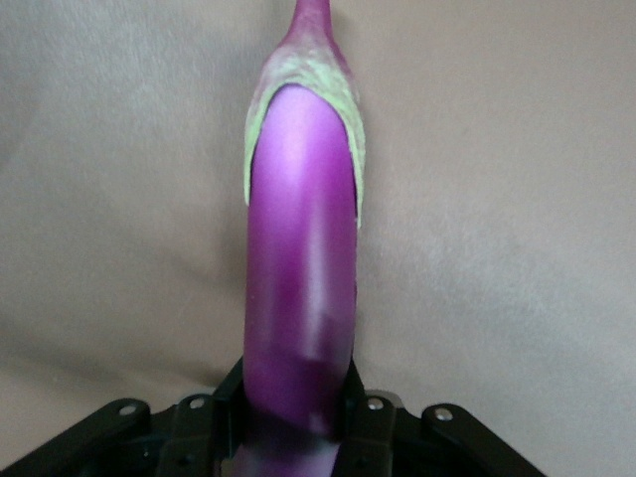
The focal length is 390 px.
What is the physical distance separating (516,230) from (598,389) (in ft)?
0.28

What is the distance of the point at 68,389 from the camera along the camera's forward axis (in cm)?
14.8

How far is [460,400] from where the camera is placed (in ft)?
0.53

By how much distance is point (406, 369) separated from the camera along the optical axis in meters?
0.16

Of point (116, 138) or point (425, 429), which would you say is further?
point (116, 138)

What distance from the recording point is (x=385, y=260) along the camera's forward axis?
0.489ft

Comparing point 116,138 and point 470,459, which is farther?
point 116,138

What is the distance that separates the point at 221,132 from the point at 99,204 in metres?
0.05

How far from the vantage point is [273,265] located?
10.8cm

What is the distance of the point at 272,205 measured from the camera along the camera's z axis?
0.347 ft

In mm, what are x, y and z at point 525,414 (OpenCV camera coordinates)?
(89, 75, 167)

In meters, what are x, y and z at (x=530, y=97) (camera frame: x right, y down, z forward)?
(0.078, -0.054, 0.143)

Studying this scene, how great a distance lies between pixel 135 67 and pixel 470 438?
0.15m

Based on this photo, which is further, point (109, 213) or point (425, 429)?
point (109, 213)

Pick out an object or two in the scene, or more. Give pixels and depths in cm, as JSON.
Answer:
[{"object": "glossy purple eggplant", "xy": [301, 288], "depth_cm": 10.8}]

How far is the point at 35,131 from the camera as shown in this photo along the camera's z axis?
0.13 meters

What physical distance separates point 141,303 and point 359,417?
0.296 ft

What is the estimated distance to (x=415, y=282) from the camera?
0.498 ft
